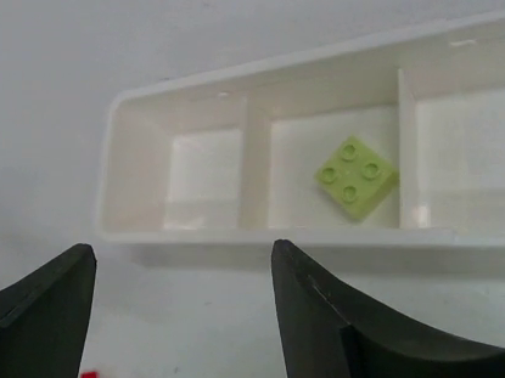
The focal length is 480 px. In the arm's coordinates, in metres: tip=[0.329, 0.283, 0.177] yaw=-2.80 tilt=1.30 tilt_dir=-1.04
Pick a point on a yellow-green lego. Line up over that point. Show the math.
Yellow-green lego: pixel (358, 178)
Spot straight below the gripper: (343, 304)
Error right in the image: about 0.024 m
Error up in the image: about 0.059 m
Image right, in the arm's axes = (cos(yaw), sin(yaw)) = (cos(-2.80), sin(-2.80)) = (-0.942, -0.335)
Image up, in the arm's axes = (-sin(yaw), cos(yaw)) = (0.335, -0.942)
Move = error right * image right + error up * image up = 0.024 * (-0.942, -0.335) + 0.059 * (0.335, -0.942) = (-0.003, -0.064) m
New position = tip + move = (0.329, 0.283) + (-0.003, -0.064) = (0.326, 0.219) m
Distance to move = sqrt((-0.003)^2 + (-0.064)^2) = 0.064 m
Lined up to begin with (within 0.02 m)? 0.064 >= 0.02, so no
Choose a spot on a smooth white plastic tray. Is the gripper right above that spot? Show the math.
Smooth white plastic tray: pixel (471, 102)
Spot straight below the gripper: (343, 304)
Error right in the image: about 0.083 m
Error up in the image: about 0.095 m
Image right, in the arm's axes = (cos(yaw), sin(yaw)) = (cos(-2.80), sin(-2.80)) = (-0.942, -0.335)
Image up, in the arm's axes = (-sin(yaw), cos(yaw)) = (0.335, -0.942)
Move = error right * image right + error up * image up = 0.083 * (-0.942, -0.335) + 0.095 * (0.335, -0.942) = (-0.046, -0.117) m
New position = tip + move = (0.329, 0.283) + (-0.046, -0.117) = (0.283, 0.166) m
Distance to move = sqrt((-0.046)^2 + (-0.117)^2) = 0.126 m
Lined up (within 0.02 m)? 0.126 >= 0.02, so no
